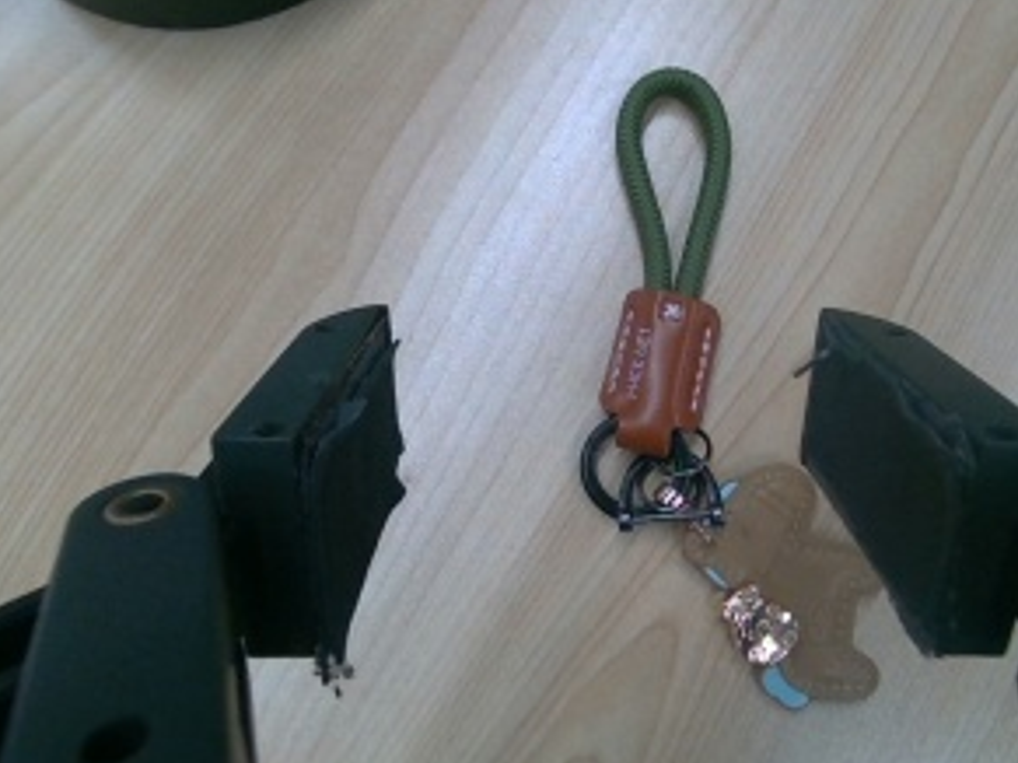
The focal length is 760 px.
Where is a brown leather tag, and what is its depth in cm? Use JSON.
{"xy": [655, 383], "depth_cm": 18.8}
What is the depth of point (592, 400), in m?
0.201
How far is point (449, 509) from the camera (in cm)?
19.8
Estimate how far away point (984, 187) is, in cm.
20.6
